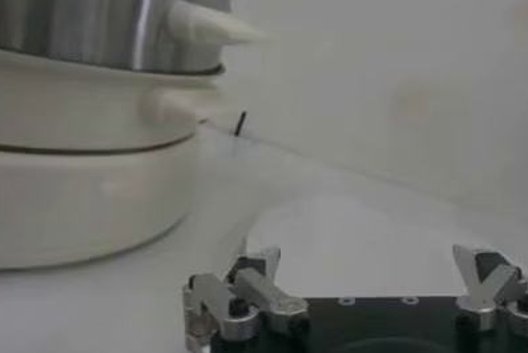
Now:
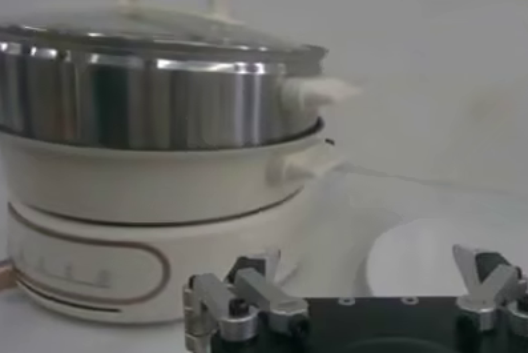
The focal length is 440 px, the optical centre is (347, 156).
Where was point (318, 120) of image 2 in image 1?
[219, 65]
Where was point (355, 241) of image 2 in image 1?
[248, 212]
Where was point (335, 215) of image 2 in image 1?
[233, 183]
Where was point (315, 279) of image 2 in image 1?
[192, 244]
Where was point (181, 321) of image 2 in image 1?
[5, 272]
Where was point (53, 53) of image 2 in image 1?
out of view
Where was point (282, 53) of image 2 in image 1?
out of view
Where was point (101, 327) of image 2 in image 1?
out of view
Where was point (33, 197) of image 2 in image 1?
out of view
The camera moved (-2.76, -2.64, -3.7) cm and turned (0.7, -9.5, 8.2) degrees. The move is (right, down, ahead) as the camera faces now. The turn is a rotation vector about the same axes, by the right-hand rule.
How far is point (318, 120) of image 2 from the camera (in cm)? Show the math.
Same point in image 1: (219, 65)
Lens distortion: small
Without the rotation = (219, 65) rotated by (-0.7, 9.5, -8.2) degrees = (284, 87)
Shift in x = 284 − 318 = -34 px
Pixels from centre = 284 − 347 = -63 px
Depth = (focal length × move right − pixels from centre × move ahead) ÷ shift = (440 × (-2.76) − (-63) × (-3.7)) ÷ (-34) = (-1214.4 − 233.1) ÷ (-34) = -1447.5 ÷ (-34) = 42.6 cm
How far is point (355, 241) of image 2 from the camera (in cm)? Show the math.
Same point in image 1: (248, 212)
Lens distortion: small
Without the rotation = (248, 212) rotated by (-0.7, 9.5, -8.2) degrees = (331, 224)
Shift in x = 331 − 355 = -24 px
Pixels from centre = 331 − 347 = -16 px
Depth = (focal length × move right − pixels from centre × move ahead) ÷ shift = (440 × (-2.76) − (-16) × (-3.7)) ÷ (-24) = (-1214.4 − 59.2) ÷ (-24) = -1273.6 ÷ (-24) = 53.1 cm
